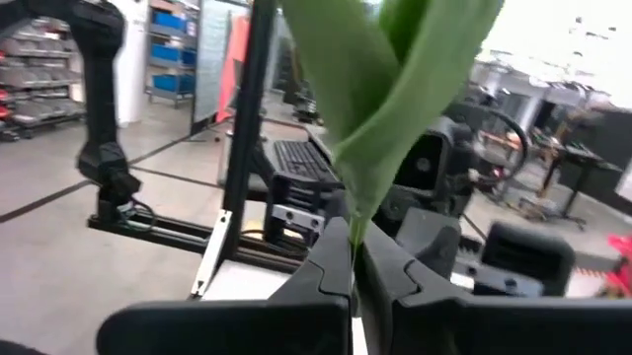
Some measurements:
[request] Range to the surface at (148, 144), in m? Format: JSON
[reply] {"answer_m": 3.51}
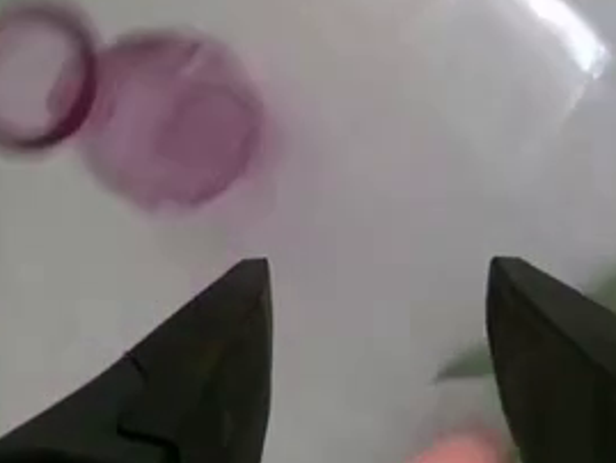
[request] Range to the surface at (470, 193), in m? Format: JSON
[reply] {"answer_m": 0.25}
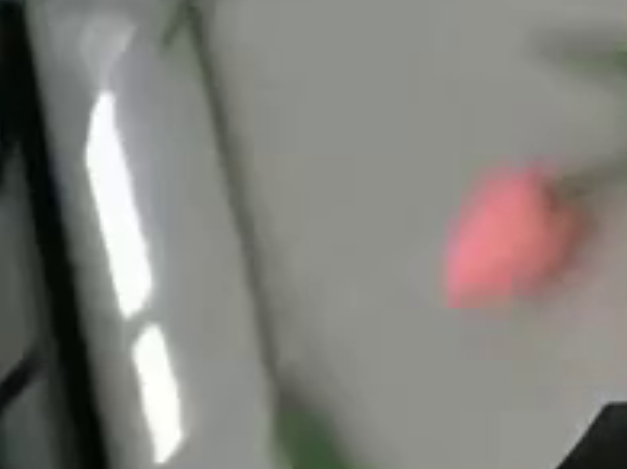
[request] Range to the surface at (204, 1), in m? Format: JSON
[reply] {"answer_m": 0.48}
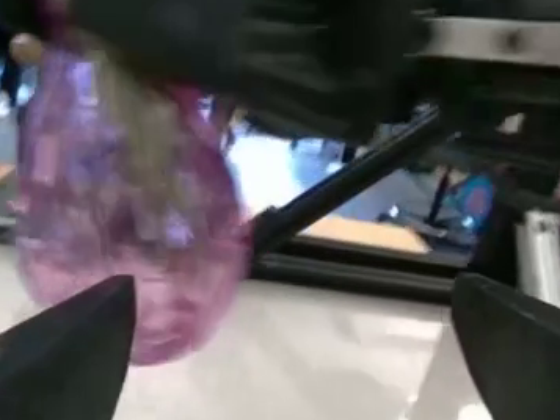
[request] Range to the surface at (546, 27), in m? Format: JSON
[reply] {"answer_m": 0.12}
